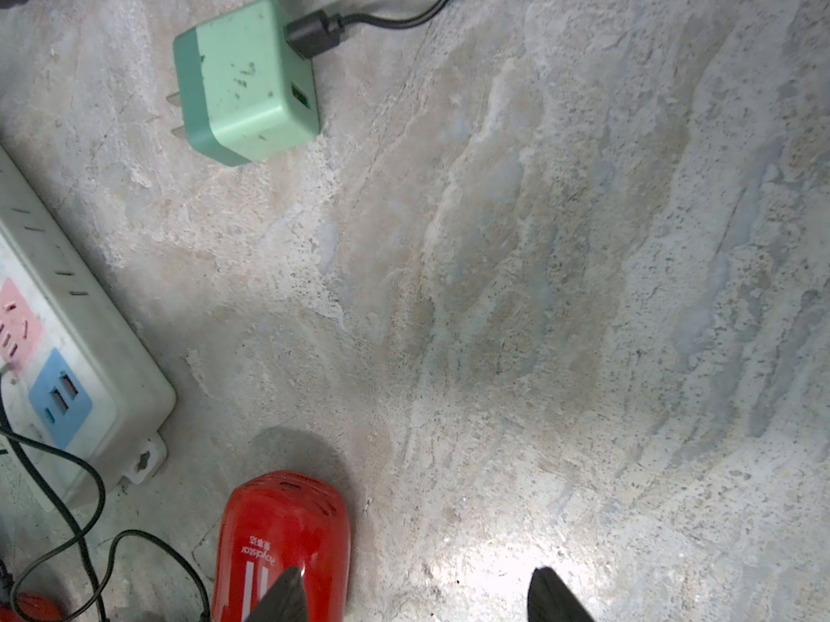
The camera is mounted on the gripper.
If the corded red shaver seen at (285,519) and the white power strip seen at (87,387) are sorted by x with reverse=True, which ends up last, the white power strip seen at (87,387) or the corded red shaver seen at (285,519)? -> the white power strip
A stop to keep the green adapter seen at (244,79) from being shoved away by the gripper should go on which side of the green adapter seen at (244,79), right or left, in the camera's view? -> left
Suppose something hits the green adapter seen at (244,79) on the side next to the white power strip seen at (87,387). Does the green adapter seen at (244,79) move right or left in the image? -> right
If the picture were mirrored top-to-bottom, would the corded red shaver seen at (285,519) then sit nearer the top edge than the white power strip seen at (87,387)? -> yes
